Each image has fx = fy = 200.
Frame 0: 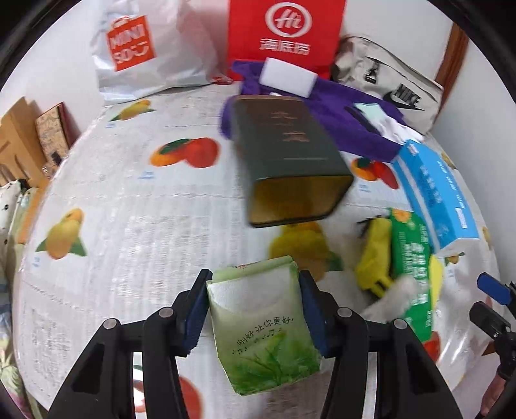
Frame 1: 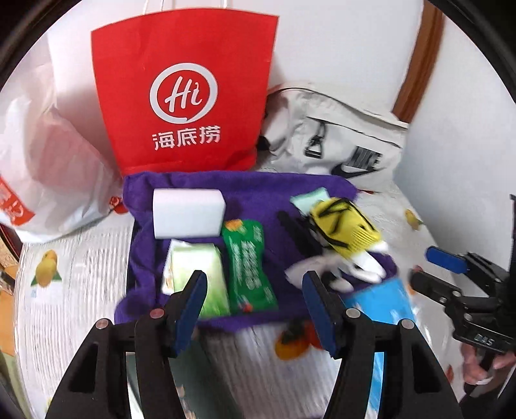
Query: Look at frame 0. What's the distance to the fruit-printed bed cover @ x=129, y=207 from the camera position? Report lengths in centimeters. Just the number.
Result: 16.6
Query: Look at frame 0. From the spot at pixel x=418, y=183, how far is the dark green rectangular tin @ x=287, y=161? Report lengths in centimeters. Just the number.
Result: 20.1
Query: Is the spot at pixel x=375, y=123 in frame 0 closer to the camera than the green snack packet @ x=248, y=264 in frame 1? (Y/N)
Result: N.
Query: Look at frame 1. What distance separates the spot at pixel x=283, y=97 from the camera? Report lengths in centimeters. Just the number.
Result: 26.8
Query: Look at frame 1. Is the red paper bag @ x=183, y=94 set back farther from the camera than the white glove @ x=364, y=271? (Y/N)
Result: N.
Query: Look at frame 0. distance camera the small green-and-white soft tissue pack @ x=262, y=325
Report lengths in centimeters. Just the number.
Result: 9.4
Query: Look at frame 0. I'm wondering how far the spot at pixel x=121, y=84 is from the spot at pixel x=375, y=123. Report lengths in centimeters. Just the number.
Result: 49.0
